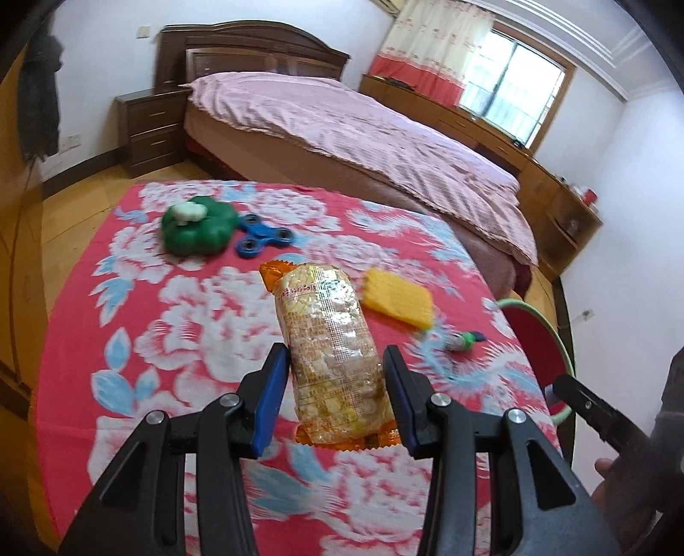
is the point at [455, 345] behind the point at [146, 388] depth-wise
(yes/no)
yes
Find the depth of the point at [259, 254]. [inches]
11.0 inches
Estimate the distance from the camera to the point at [375, 329]. [inches]
10.1 inches
